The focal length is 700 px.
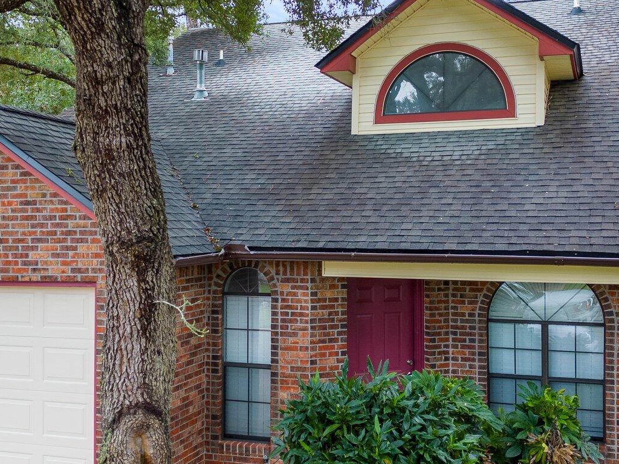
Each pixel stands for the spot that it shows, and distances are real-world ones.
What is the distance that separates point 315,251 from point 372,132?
2707mm

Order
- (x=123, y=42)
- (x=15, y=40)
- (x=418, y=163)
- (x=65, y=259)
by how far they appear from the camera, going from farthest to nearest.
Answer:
1. (x=15, y=40)
2. (x=418, y=163)
3. (x=65, y=259)
4. (x=123, y=42)

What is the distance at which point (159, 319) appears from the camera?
4.70 metres

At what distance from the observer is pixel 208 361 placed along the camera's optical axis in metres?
8.10

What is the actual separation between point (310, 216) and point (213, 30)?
7.82m

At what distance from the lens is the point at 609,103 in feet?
30.0

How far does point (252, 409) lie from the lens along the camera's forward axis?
8.06 m

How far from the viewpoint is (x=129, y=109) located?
14.9ft

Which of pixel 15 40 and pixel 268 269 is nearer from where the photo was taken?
pixel 268 269

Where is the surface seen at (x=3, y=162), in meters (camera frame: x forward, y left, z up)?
(7.16, 3.16, 0.72)

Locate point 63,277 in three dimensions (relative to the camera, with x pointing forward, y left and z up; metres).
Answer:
(6.98, 2.48, -0.45)

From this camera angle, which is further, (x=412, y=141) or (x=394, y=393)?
(x=412, y=141)

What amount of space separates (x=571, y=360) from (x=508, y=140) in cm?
274

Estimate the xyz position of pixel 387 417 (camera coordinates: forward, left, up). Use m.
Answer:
(5.04, -0.55, -1.33)

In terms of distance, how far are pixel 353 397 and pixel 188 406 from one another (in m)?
3.02

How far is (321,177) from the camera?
878 centimetres

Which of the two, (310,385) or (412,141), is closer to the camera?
(310,385)

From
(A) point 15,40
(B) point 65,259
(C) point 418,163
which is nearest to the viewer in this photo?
(B) point 65,259

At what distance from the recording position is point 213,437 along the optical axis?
26.3 feet

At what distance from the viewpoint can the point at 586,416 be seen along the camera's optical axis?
7.83m

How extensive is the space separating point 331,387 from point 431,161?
4170 mm

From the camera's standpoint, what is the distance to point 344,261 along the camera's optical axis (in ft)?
24.7

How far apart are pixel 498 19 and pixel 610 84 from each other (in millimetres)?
1924
